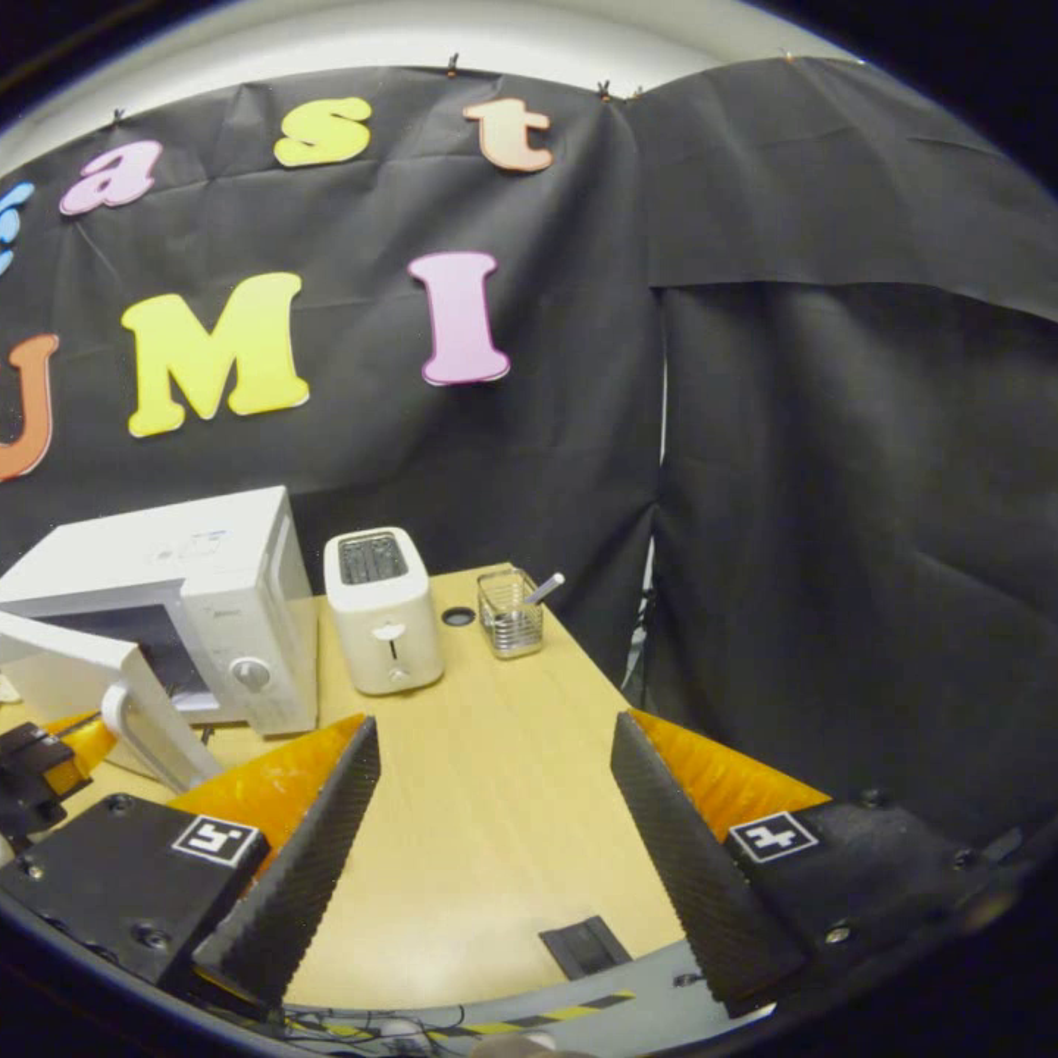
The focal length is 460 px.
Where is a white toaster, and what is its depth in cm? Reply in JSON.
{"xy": [376, 582], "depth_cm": 53.2}
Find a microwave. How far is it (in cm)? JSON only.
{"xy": [174, 578], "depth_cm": 37.9}
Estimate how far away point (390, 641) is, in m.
0.51
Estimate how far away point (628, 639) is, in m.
1.18
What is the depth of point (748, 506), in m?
0.75
